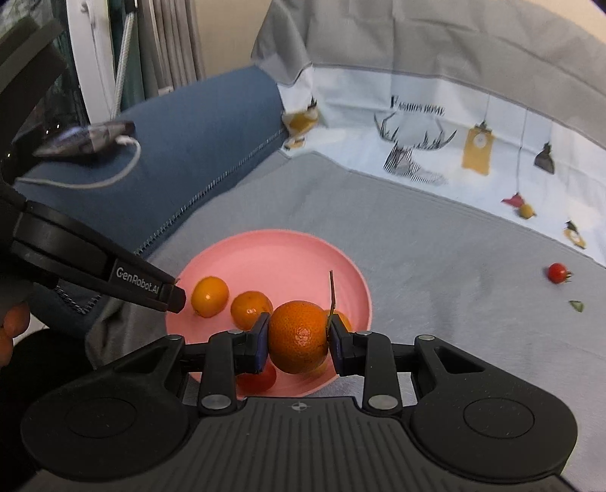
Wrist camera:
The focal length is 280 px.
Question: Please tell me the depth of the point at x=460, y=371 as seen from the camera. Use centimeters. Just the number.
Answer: 7.2

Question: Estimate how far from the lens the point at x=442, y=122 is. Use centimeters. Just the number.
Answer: 48.3

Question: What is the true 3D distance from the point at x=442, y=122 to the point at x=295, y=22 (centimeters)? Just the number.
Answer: 39.4

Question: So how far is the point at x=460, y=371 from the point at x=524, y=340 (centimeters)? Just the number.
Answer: 26.9

